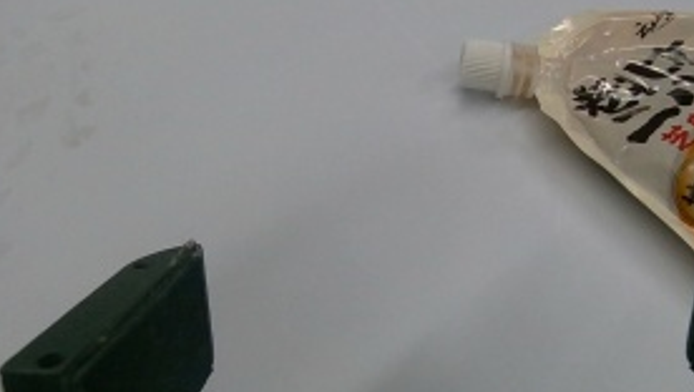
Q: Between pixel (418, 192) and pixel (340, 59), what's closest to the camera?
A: Pixel (418, 192).
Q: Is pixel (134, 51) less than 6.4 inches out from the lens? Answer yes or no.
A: No.
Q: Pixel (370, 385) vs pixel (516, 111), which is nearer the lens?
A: Pixel (370, 385).
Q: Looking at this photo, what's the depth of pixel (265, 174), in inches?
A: 7.7 inches.
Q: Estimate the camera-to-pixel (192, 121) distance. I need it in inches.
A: 8.6 inches.
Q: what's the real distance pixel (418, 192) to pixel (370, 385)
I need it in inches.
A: 2.6 inches.
